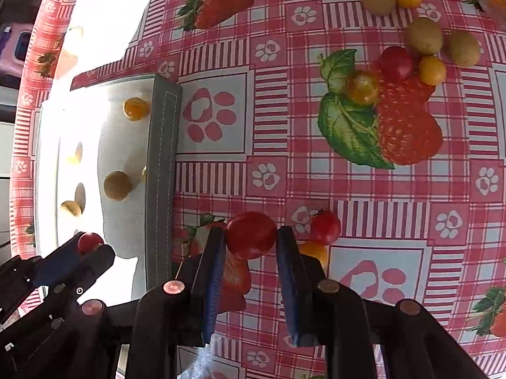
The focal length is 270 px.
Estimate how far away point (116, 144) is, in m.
0.25
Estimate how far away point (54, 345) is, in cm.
4.8
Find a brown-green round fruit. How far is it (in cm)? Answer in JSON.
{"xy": [422, 34], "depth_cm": 13.1}
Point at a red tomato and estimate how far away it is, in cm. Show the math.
Position in the image: (252, 233)
Opposite edges: (225, 235), (276, 235)
Span in pixels = 276 − 225 = 51 px
Physical span ≈ 2.3 cm
Depth = focal length × physical span / span in pixels = 270 × 2.3 / 51 = 12.2 cm
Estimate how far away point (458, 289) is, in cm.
13.1
